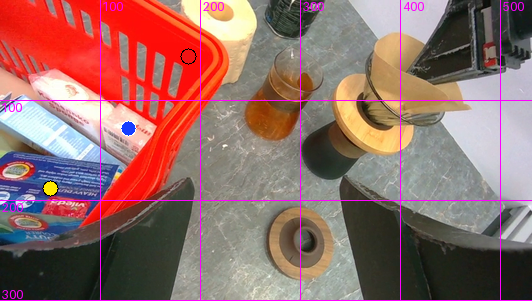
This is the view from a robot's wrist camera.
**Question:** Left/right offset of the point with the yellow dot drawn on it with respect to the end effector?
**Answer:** 0.176 m left

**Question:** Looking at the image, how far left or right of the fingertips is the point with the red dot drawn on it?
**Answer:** 0.057 m left

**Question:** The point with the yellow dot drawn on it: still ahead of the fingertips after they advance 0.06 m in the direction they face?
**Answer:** No

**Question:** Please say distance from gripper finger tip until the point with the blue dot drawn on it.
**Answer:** 0.182 m

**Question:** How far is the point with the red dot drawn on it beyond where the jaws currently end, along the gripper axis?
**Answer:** 0.097 m

